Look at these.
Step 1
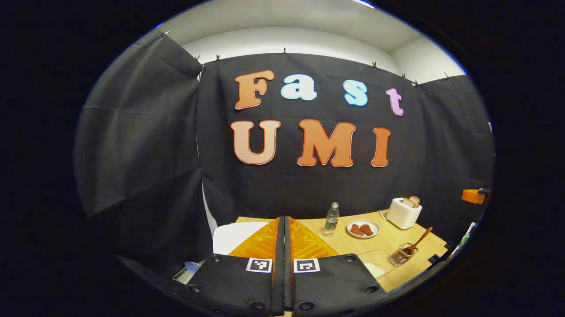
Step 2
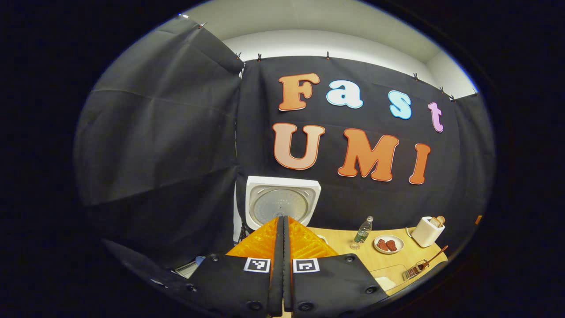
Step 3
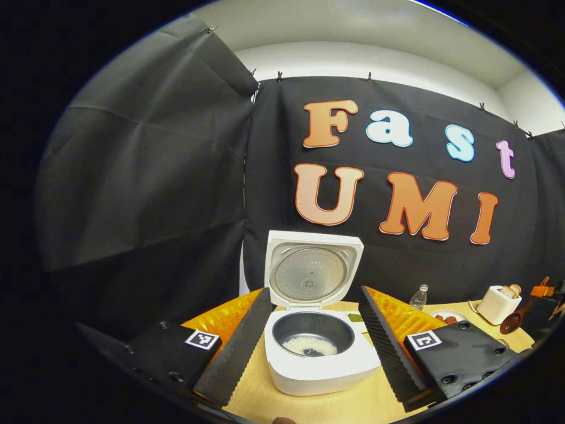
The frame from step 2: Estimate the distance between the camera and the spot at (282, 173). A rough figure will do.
Estimated at 0.92m.
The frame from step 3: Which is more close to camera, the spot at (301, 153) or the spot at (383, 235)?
The spot at (383, 235) is in front.
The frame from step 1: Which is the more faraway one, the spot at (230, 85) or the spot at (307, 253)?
The spot at (230, 85) is further.
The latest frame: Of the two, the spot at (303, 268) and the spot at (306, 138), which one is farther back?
The spot at (306, 138) is more distant.
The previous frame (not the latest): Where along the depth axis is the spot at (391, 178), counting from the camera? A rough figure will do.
It's about 0.69m away.
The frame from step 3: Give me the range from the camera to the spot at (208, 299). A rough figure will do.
About 0.75m from the camera.
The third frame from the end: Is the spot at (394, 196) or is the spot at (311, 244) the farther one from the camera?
The spot at (394, 196) sits farther back.
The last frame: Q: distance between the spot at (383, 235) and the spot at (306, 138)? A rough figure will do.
Somewhere around 0.66m.
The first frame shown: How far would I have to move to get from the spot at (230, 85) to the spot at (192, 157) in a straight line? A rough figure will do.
They're about 0.63m apart.
